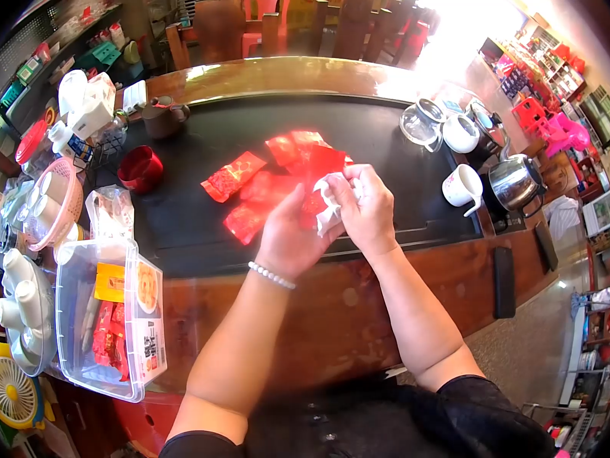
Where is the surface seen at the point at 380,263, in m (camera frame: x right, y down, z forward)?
(0.101, 0.045, 0.302)

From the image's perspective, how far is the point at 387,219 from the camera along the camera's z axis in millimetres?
295

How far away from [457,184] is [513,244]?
0.260 metres

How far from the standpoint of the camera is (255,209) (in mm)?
369

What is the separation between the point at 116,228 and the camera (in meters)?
0.293

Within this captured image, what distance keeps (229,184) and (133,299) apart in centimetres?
24.0

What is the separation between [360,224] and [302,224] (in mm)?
75

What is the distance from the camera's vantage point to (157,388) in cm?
24.8

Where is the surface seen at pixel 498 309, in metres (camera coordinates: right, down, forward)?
(0.425, 0.168, 0.360)

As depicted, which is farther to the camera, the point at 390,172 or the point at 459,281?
the point at 390,172

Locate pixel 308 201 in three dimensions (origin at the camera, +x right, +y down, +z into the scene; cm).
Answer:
(0.5, -3.6, 30.4)

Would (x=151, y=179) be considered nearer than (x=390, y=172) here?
Yes

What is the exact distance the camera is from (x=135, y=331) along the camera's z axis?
18.9 cm

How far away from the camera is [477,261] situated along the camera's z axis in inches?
15.13

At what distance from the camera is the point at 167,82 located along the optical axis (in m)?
1.405

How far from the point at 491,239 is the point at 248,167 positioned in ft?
1.780

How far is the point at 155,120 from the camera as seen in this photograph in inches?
14.52

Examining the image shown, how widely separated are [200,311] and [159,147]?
1.177ft

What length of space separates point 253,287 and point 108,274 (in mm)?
235

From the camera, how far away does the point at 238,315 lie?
0.255 m
